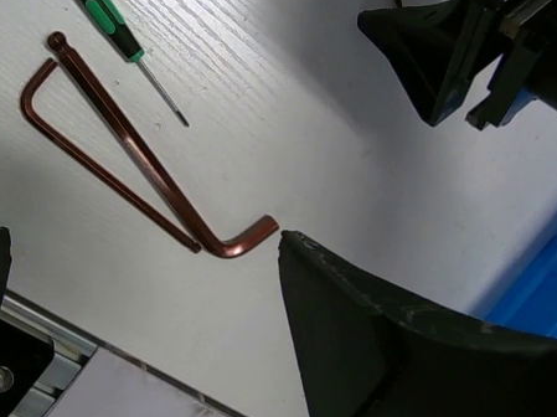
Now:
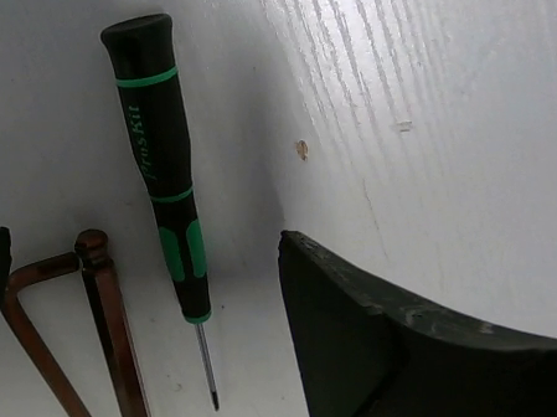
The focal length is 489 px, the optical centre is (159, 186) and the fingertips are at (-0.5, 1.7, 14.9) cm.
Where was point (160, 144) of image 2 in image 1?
out of view
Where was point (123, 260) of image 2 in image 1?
[80, 47]
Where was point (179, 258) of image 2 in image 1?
[105, 15]
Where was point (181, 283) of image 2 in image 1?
[114, 34]
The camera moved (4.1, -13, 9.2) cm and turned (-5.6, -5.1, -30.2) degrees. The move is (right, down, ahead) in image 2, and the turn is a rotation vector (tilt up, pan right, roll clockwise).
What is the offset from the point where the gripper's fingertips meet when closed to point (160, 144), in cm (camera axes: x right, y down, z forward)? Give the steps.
Same point in image 1: out of view, so can't triangulate
Estimated depth: about 13.1 cm
Right of the camera = (x - centre x) * depth / focal length = (160 - 159) * 13.1 / 489 = 0.0 cm
Down from the camera = (y - centre y) * depth / focal length = (144 - 186) * 13.1 / 489 = -1.1 cm
Offset = (right, down, depth) - fingertips = (0.0, -1.1, 13.1) - (-0.5, 1.7, 14.9) = (0.5, -2.8, -1.8) cm
Would the fingertips close on that exact spot? no
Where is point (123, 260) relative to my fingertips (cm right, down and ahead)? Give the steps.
Same point in image 1: (80, 47)
Lens distortion: small
Corrected for the turn = (80, 47) rotated by (5.6, 5.1, 30.2) degrees = (216, -14)
Disparity in y = -14 - 260 = -274 px
Pixels from centre = -14 - 186 = -200 px
Depth = (focal length * move down - pixels from centre * move ahead) / disparity = (489 * (-13) - (-200) * 9.2) / (-274) = (-6357 - (-1840)) / (-274) = -4517 / (-274) = 16.5 cm
Right of the camera = (x - centre x) * depth / focal length = (123 - 159) * 16.5 / 489 = -1.2 cm
Down from the camera = (y - centre y) * depth / focal length = (260 - 186) * 16.5 / 489 = 2.5 cm
Offset = (right, down, depth) - fingertips = (-1.2, 2.5, 16.5) - (-0.5, 1.7, 14.9) = (-0.7, 0.8, 1.6) cm
Would the fingertips close on that exact spot? maybe
